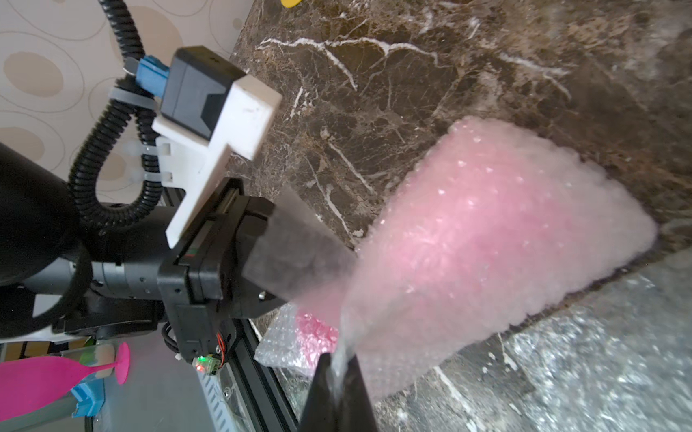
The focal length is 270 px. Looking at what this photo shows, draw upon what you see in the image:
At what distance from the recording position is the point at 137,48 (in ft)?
0.41

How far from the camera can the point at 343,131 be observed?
0.962 ft

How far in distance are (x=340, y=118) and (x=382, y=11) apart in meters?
0.11

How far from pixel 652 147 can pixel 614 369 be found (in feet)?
0.39

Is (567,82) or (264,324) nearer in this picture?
(567,82)

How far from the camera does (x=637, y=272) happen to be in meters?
0.16

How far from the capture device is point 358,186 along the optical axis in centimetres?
27.3

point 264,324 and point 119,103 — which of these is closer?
point 119,103

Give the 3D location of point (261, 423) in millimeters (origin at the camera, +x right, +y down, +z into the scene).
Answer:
(-96, 217, 307)

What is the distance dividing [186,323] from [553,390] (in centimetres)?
21.3

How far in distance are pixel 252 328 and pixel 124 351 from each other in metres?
0.41

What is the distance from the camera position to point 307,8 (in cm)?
36.0

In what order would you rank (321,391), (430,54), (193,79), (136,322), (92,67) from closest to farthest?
(321,391) → (193,79) → (430,54) → (136,322) → (92,67)

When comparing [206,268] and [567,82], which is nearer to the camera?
[206,268]

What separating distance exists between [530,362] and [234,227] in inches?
7.81

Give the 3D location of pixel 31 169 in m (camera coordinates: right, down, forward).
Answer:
(-0.146, -0.020, 0.121)

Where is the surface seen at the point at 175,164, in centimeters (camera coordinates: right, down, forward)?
(-9.1, -2.6, 14.2)

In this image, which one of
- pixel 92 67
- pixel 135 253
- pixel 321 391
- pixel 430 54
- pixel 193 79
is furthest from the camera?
pixel 92 67

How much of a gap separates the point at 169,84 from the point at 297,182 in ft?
0.69

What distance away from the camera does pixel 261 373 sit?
1.045 ft

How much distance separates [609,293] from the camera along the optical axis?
0.16 metres

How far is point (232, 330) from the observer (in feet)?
1.12

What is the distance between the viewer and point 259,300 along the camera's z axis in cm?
17.6
